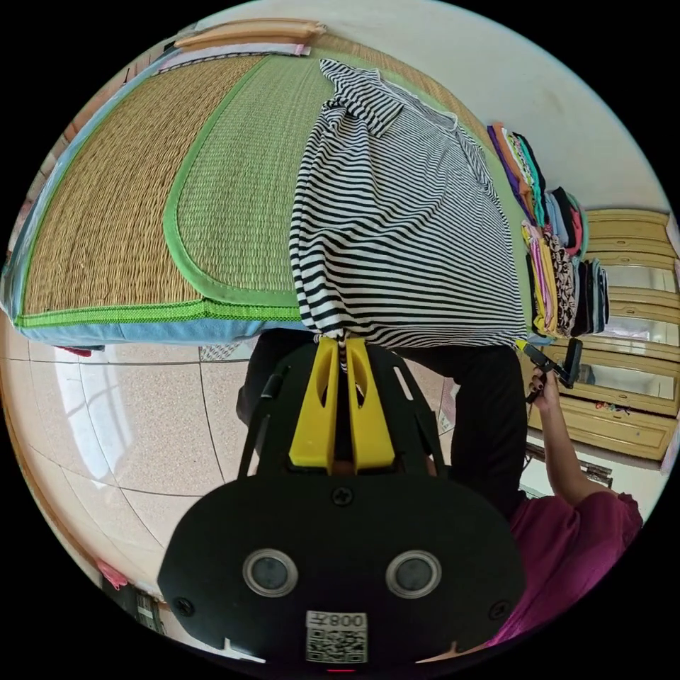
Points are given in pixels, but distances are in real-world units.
The direct distance between the spot at pixel (248, 178) and the spot at pixel (243, 310) works out to 0.201 meters.
Along the camera's viewing axis, the spot at pixel (179, 320) is 0.194 meters out.
From the lens, the spot at pixel (213, 410) is about 0.891 meters away.
The distance from the spot at pixel (190, 389) to the spot at pixel (177, 414) is 0.177 meters.
Comparing the spot at pixel (248, 178) and the spot at pixel (190, 389), the smaller distance from the camera belongs to the spot at pixel (248, 178).
